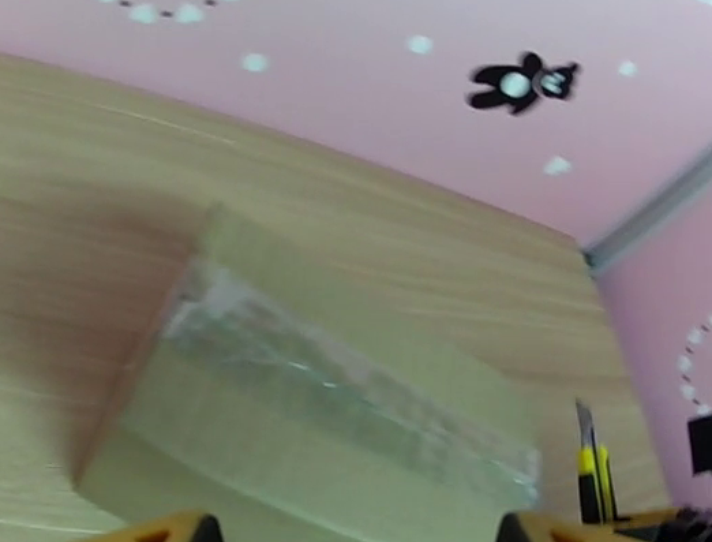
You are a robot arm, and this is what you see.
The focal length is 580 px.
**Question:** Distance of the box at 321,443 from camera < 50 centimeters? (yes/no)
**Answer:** yes

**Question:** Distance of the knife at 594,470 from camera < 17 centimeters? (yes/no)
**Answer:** no

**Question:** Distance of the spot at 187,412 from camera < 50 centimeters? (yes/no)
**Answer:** yes

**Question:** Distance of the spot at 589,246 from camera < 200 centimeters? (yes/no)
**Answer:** yes

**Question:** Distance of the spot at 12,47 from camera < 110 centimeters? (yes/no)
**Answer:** yes

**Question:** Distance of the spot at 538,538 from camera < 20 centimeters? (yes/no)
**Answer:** yes

